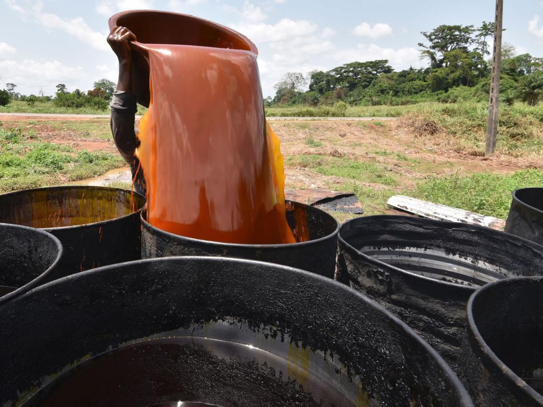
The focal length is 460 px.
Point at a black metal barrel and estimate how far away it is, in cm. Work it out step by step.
Location: (277, 254)
Endpoints: (143, 244), (336, 243)
Span in the image = sqrt((336 - 143)**2 + (244 - 243)**2) = 193 px
Real span ~ 52.8 cm
Depth = focal length * real span / span in the image = 460 * 52.8 / 193 = 125.8 cm
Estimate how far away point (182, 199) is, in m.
1.37
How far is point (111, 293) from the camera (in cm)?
101.3
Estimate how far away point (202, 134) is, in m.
1.36
